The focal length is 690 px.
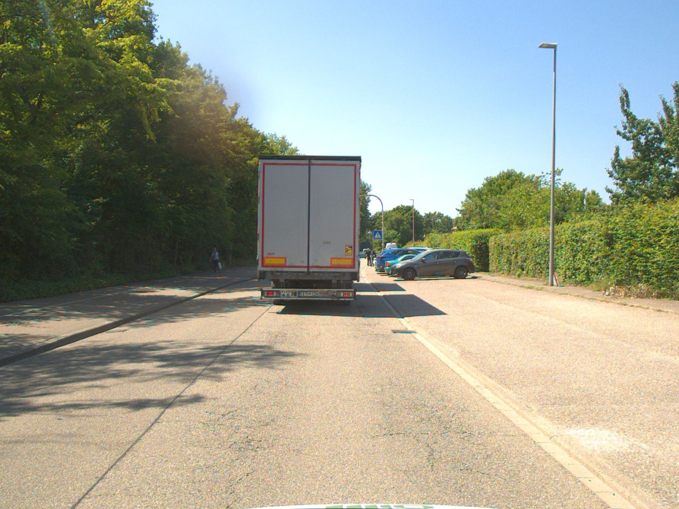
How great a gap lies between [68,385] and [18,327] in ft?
20.9

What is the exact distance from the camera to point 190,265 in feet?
146

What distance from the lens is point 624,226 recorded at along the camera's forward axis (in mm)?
20246

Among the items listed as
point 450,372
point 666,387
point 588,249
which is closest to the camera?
point 666,387

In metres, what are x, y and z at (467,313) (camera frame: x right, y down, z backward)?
(3.12, 1.37, -16.69)

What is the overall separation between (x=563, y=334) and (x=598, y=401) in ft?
17.7

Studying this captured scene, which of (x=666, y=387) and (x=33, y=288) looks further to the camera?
(x=33, y=288)

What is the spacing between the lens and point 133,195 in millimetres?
30877

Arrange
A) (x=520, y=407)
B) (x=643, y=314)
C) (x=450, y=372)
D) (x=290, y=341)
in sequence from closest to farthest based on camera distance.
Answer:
(x=520, y=407) < (x=450, y=372) < (x=290, y=341) < (x=643, y=314)

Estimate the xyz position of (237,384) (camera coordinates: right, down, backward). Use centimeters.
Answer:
(-115, 141, -778)

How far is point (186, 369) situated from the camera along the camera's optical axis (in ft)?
29.2

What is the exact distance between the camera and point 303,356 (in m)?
10.1

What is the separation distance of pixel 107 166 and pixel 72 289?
9369 millimetres

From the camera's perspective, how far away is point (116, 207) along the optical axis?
30.7 metres

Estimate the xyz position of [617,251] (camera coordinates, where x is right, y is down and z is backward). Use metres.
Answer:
(8.42, -0.09, -20.69)

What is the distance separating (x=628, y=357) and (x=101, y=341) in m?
8.93

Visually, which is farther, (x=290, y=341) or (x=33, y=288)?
(x=33, y=288)

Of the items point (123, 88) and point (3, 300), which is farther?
point (123, 88)

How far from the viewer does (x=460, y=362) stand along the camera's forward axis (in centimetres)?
989

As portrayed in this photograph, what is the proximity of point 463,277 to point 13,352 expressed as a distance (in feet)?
87.7

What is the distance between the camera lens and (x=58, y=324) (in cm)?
1431

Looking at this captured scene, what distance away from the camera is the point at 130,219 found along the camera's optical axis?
104 ft

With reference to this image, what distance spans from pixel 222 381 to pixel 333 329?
6.03 metres
